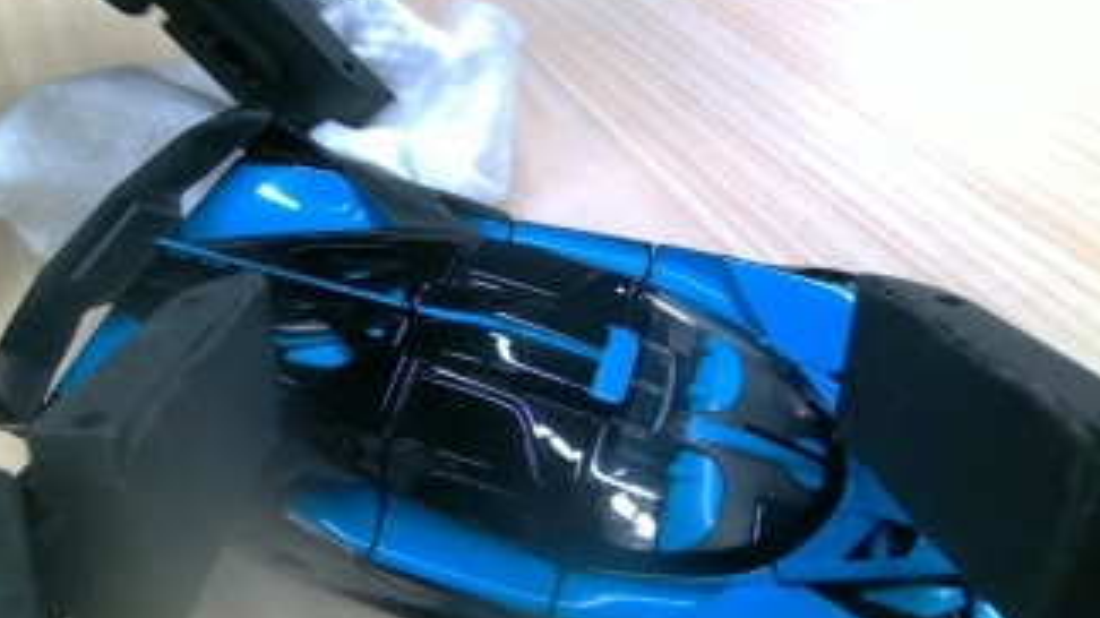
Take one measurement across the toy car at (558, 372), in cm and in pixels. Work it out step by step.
True span: about 5.9 cm
Edges: (494, 617), (594, 236)
Apparent span = sqrt((594 - 494)^2 + (617 - 236)^2) = 394 px
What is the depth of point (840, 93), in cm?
18.3
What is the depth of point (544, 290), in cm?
11.2
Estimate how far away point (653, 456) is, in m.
0.098
